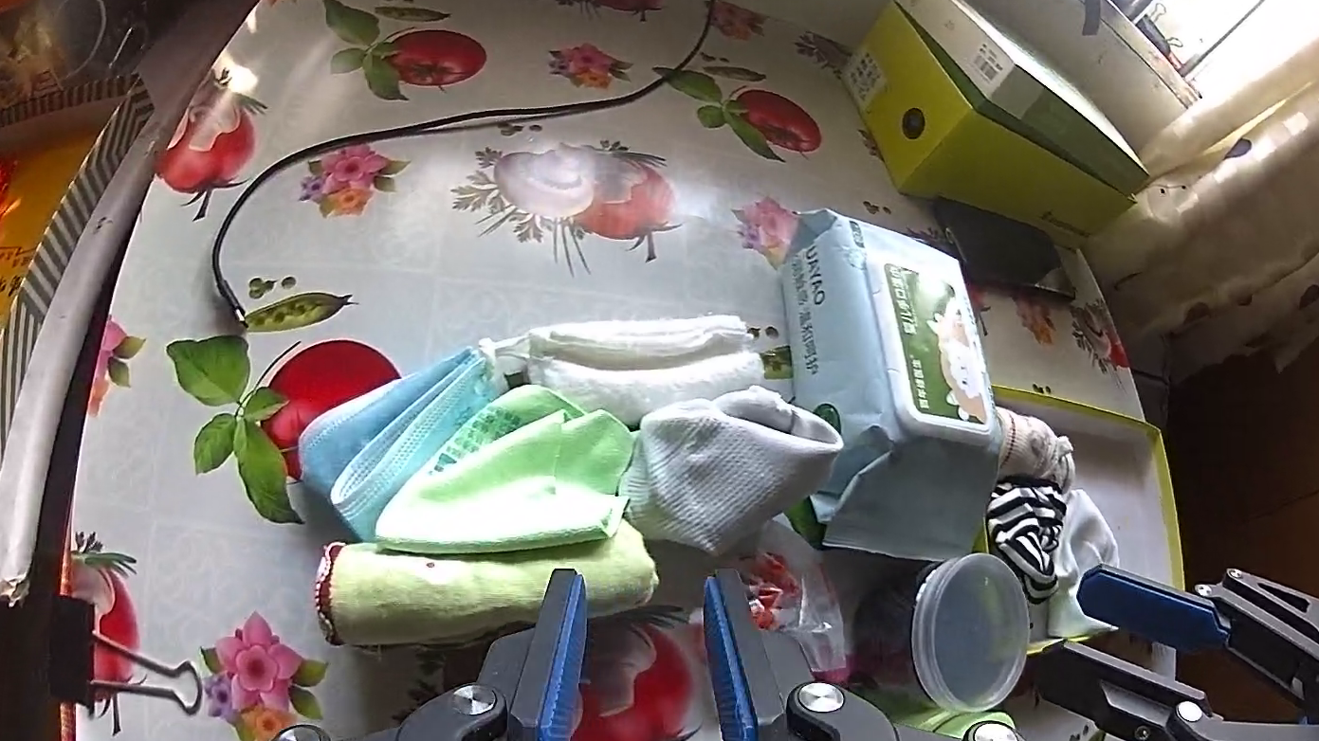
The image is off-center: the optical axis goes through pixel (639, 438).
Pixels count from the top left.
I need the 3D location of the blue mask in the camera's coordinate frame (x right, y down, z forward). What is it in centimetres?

[-10.4, 0.4, 20.2]

